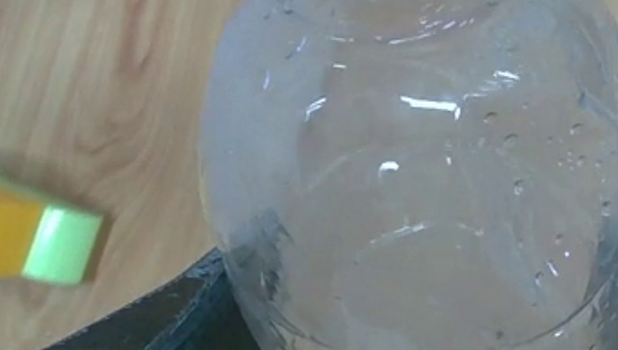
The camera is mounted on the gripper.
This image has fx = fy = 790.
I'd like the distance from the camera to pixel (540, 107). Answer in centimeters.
8.4 cm.
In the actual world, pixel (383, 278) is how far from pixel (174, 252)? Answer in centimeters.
29.2 cm.
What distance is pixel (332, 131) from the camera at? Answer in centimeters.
8.7 cm.
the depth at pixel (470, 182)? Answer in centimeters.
8.5 cm.
